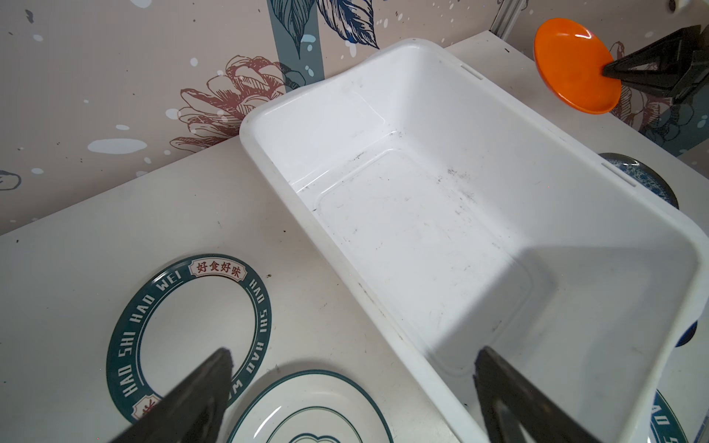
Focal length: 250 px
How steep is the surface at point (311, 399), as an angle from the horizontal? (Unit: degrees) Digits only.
26
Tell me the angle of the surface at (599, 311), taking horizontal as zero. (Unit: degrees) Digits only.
89
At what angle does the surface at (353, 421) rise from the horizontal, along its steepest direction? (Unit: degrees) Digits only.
1
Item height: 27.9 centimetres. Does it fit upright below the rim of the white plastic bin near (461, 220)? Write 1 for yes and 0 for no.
0
